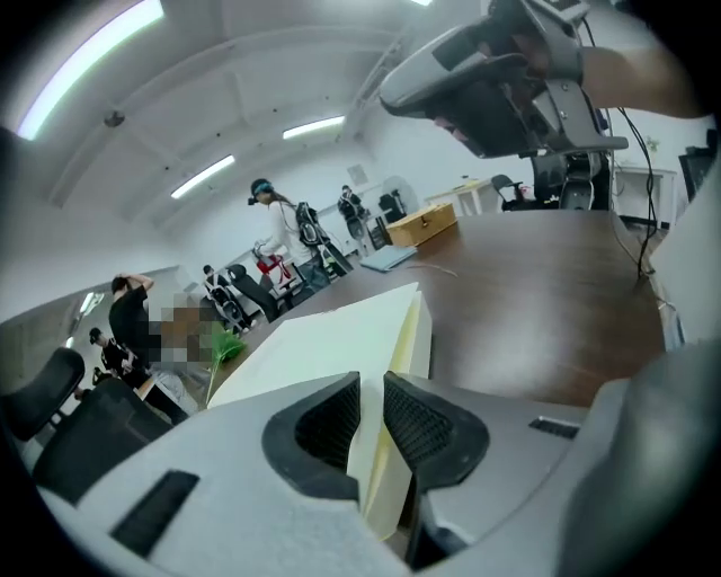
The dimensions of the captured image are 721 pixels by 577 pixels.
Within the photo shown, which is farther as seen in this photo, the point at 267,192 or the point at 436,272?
the point at 267,192

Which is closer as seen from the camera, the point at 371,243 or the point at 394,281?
the point at 394,281

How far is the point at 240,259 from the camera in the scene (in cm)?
346.3

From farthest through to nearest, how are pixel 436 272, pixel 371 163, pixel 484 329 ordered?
pixel 371 163 → pixel 436 272 → pixel 484 329

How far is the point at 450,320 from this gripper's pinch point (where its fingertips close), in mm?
183

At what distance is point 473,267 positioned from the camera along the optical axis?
33.6 cm

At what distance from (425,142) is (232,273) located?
3971 millimetres

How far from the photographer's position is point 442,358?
0.646 feet

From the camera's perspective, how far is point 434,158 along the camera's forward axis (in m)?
2.812

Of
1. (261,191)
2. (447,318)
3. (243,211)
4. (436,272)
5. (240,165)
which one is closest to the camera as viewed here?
(447,318)

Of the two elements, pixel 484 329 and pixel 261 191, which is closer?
pixel 484 329

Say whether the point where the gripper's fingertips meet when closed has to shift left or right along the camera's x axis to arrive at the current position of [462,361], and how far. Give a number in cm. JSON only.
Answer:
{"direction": "right", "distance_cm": 10.6}

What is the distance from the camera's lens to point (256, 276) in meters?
3.731

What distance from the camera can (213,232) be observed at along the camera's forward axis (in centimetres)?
298.7

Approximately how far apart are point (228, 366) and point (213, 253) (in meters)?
4.259

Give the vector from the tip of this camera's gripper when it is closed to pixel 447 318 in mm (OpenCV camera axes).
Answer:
(120, -6, 143)

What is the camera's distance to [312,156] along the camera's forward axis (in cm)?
350.2

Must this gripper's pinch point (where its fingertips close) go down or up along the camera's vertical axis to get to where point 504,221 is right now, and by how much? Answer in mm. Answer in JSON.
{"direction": "up", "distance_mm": 288}

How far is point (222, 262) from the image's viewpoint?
10.691 ft

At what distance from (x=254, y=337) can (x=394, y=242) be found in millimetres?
658

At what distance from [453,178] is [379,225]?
2055 mm

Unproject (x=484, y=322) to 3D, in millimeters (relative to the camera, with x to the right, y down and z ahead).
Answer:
(165, 48, 209)

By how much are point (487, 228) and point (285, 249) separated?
13.708 ft

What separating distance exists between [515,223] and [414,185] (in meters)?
4.049

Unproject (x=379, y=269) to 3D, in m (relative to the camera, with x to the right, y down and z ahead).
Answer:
(0.041, -0.063, 0.576)

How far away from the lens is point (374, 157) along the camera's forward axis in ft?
13.298

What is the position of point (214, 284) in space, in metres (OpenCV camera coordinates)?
(-3.426, -0.087, 3.079)
